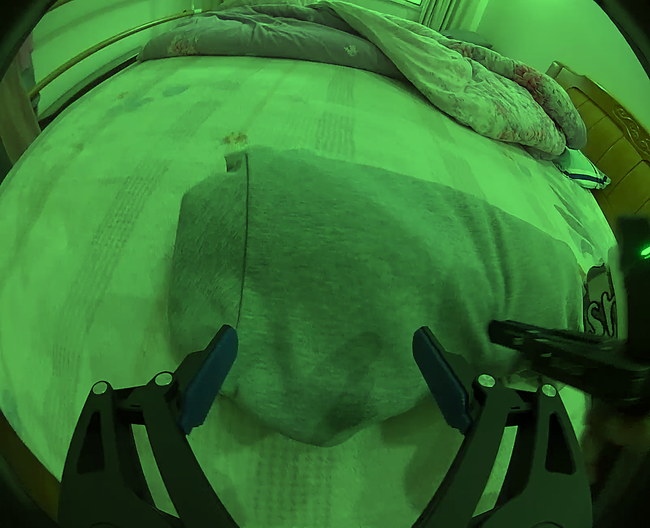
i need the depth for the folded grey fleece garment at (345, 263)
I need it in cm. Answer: 14.4cm.
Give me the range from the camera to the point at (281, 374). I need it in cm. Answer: 13.0cm.
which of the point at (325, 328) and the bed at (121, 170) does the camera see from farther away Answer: The bed at (121, 170).
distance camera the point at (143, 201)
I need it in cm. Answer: 21.2cm.
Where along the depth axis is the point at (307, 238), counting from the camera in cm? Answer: 14.6cm.
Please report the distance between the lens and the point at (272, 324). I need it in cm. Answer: 13.8cm.
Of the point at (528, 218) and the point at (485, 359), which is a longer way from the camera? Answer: The point at (528, 218).
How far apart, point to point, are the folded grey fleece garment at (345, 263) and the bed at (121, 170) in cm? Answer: 31.0cm.
